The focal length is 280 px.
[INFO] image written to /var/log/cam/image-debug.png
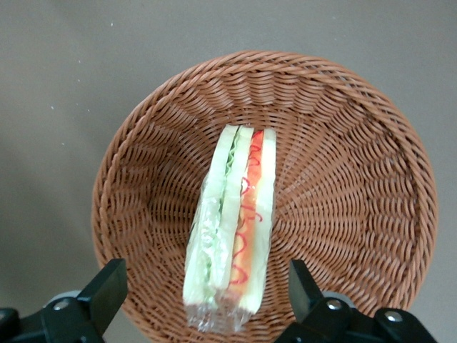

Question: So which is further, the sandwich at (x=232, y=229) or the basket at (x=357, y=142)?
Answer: the basket

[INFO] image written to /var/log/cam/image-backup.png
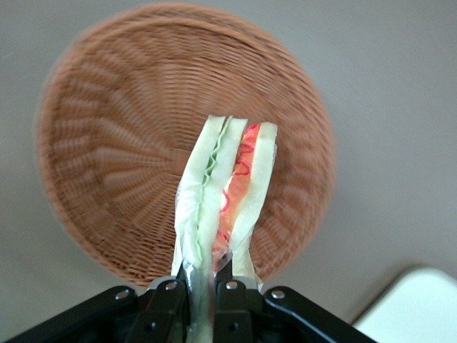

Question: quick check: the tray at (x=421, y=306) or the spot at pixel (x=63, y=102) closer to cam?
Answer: the spot at pixel (x=63, y=102)

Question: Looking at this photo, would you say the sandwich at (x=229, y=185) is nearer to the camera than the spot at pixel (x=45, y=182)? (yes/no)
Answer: yes

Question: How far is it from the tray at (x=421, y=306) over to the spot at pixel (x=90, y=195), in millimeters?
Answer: 431 mm

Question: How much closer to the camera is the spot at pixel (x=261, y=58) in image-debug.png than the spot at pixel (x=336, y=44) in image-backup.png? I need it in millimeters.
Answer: 68 mm

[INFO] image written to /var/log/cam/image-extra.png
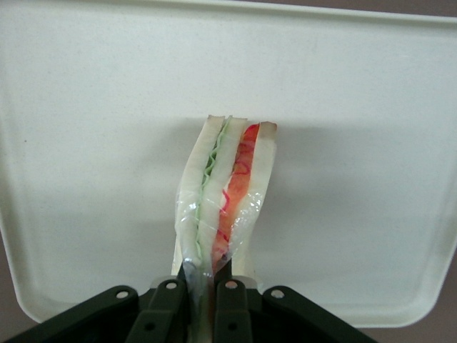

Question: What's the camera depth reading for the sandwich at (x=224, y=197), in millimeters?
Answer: 137 mm

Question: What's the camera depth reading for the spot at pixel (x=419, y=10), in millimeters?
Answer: 188 mm

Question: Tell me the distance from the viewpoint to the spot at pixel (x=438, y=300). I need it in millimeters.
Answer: 270 mm

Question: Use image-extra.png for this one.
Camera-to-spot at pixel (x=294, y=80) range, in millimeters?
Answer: 199 mm

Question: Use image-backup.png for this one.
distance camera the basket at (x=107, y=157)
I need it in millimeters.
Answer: 319 mm

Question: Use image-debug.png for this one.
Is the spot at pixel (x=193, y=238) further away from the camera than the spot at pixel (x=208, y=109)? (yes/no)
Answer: no

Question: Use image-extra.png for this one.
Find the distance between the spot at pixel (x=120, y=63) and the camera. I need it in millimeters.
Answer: 190 mm

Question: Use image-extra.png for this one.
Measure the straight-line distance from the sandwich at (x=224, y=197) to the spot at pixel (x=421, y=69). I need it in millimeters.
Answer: 178 mm

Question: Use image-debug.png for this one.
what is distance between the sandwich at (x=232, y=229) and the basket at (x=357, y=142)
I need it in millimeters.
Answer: 149 mm

